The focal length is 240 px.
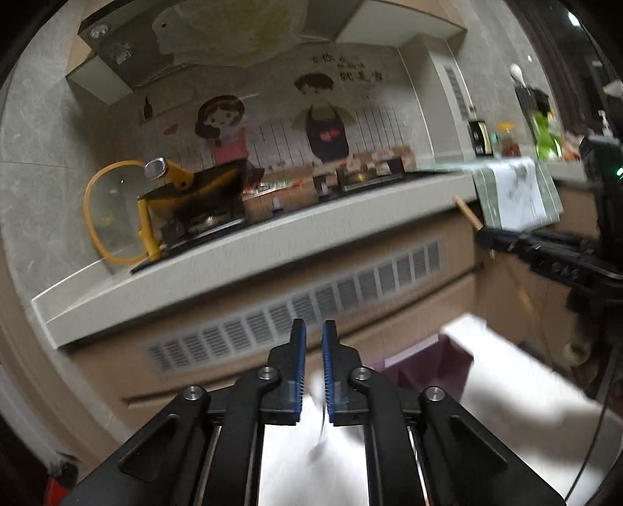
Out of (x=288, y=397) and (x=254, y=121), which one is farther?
(x=254, y=121)

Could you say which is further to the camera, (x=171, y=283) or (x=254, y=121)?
(x=254, y=121)

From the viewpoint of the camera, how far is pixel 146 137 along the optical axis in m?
0.652

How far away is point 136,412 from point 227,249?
0.425 meters

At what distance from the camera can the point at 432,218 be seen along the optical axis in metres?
0.395

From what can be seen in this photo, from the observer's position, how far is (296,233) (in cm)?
31.0

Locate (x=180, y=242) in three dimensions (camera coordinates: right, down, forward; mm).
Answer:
(-296, -47, 482)

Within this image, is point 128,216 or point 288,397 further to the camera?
point 128,216

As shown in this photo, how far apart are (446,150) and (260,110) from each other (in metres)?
0.832

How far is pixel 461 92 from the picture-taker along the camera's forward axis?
0.737 meters

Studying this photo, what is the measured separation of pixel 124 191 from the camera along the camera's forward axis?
22.49 inches

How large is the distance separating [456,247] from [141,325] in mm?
595

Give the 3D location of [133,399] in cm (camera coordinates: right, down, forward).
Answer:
(-36.7, 28.0, 32.8)

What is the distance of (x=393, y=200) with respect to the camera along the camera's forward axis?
33.7 centimetres

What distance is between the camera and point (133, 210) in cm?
60.7

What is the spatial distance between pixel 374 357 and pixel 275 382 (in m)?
0.408

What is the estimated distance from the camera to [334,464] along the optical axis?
264 mm

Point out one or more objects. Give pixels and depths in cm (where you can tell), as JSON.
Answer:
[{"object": "metal spoon", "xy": [321, 427], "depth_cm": 33.5}, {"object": "grey countertop", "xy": [253, 264], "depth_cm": 30.5}, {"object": "purple utensil caddy", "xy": [424, 369], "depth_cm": 32.8}, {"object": "white towel", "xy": [519, 193]}, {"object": "vent grille", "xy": [312, 311], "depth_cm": 37.0}]
